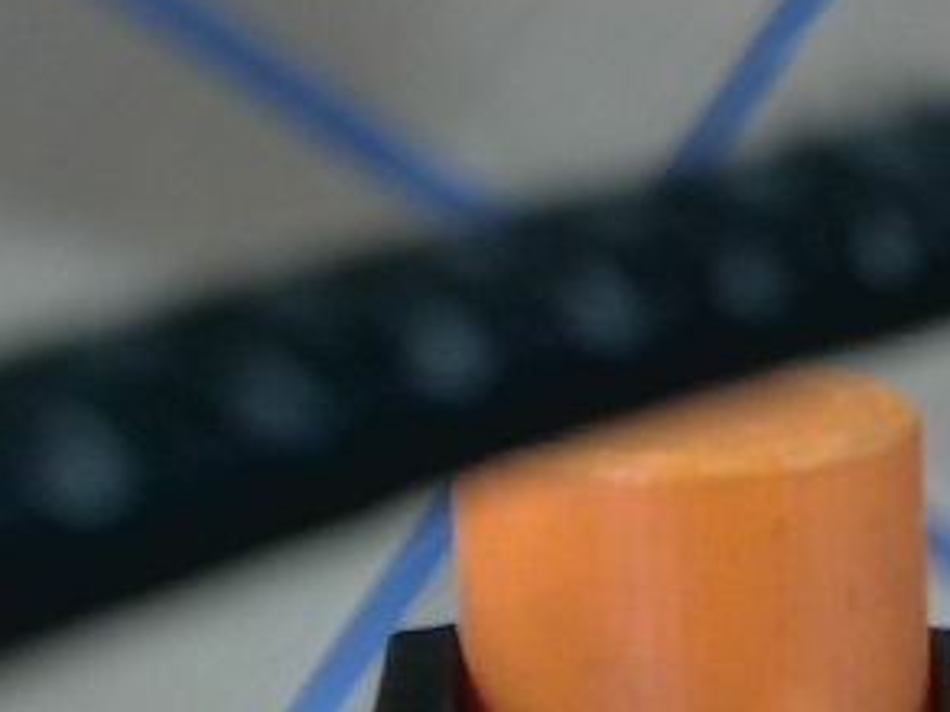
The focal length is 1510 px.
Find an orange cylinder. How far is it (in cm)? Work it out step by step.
Position in the image: (697, 655)
Edges: (470, 672), (925, 657)
Size in pixels = sqrt((925 - 470)**2 + (672 - 657)**2) = 455 px
Actual size ~ 4.2 cm
Depth = focal length * actual size / size in pixels = 1510 * 4.2 / 455 = 13.9 cm
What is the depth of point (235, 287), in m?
0.316
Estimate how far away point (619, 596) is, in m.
0.133
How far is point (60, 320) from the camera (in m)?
0.309
